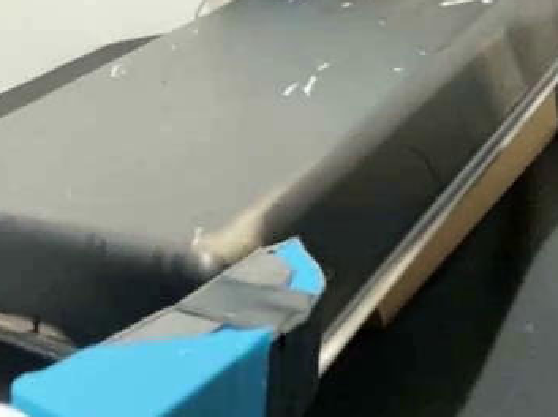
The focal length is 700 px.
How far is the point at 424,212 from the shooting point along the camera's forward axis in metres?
0.267

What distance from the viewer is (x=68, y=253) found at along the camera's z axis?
233 millimetres

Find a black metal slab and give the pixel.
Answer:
(214, 135)

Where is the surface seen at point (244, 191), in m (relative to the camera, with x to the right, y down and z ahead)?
(-0.011, -0.005, 0.221)

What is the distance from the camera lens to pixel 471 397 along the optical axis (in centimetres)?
28.1

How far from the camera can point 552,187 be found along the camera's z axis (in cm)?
39.9

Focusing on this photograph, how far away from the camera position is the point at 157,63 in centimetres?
42.4

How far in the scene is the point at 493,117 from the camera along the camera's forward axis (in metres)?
0.314

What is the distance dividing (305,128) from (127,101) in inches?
5.53

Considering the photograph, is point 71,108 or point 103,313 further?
point 71,108

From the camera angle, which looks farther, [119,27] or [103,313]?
[119,27]

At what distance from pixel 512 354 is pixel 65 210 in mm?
183

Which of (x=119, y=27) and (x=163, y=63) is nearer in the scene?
(x=163, y=63)

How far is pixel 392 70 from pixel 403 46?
29 millimetres

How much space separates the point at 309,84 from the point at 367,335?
0.116m

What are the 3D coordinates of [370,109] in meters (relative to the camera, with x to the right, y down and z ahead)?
(0.032, -0.036, 0.258)

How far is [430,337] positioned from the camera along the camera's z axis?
12.44 inches

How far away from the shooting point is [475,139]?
0.300 m
